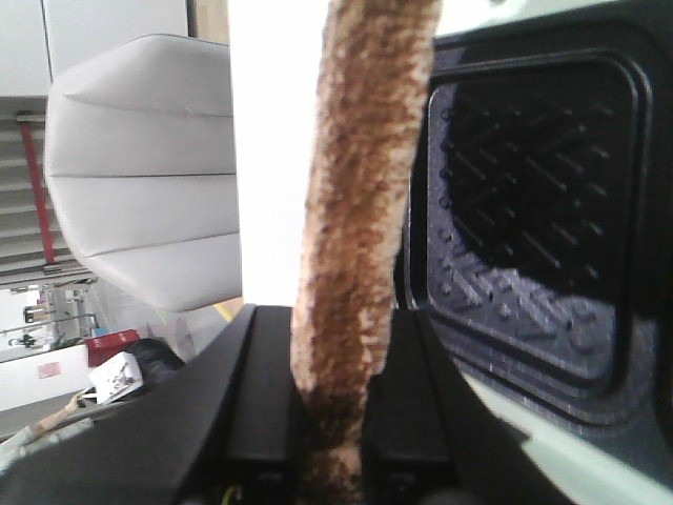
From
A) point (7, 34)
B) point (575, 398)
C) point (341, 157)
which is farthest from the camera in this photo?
point (7, 34)

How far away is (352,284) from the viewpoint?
0.084 meters

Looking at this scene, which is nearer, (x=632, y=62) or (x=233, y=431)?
(x=233, y=431)

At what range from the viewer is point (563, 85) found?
16.6cm

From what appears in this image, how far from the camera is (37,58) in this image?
96.85 inches

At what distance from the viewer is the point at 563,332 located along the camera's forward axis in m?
0.179

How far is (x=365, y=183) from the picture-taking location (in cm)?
7.9

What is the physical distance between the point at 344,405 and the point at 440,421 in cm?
1.7

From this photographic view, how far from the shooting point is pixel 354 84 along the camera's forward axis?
76mm

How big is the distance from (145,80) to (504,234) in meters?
0.788

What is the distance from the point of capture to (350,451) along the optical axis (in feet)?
0.299

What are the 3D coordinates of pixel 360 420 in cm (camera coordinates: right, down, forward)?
(0.4, 3.2, 8.9)

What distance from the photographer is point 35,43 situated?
2439 millimetres

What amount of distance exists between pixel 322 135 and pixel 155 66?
843 mm

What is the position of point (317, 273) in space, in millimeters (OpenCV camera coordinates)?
(-3, 7, 83)

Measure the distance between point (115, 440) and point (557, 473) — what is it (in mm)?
165

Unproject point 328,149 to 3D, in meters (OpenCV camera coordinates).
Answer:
(-0.001, -0.012, 0.079)

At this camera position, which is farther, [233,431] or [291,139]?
[291,139]

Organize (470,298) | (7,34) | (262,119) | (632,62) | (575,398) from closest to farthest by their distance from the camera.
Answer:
(632,62) → (575,398) → (470,298) → (262,119) → (7,34)

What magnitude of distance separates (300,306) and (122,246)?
3.138ft

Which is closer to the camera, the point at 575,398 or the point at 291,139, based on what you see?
the point at 575,398

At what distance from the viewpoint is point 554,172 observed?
174 mm

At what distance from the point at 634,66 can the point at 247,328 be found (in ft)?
0.413
